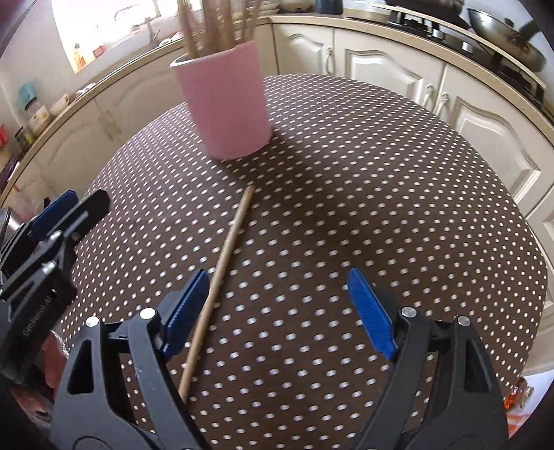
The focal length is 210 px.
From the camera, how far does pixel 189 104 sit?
16.3 centimetres

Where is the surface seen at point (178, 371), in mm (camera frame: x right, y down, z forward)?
(-68, 107, 103)

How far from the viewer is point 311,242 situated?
150 millimetres

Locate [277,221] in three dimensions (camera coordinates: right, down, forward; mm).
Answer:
(-1, 6, 163)

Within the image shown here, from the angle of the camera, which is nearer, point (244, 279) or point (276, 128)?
point (244, 279)

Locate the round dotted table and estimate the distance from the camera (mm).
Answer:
(381, 173), 178 mm

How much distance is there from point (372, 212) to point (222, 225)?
0.391ft

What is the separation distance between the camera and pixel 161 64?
2.046 ft

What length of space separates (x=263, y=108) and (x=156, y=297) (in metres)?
0.192

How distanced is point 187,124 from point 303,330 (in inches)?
11.49

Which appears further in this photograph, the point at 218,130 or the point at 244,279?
the point at 218,130

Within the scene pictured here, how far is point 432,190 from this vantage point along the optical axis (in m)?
0.161

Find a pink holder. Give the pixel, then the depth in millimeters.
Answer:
(227, 104), 160 millimeters

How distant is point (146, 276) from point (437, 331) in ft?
0.635

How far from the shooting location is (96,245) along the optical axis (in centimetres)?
16.9

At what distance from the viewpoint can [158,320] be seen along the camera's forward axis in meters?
0.064

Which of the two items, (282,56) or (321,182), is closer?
(321,182)

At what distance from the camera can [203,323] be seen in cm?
12.0

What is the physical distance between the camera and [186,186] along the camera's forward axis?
19.6 cm
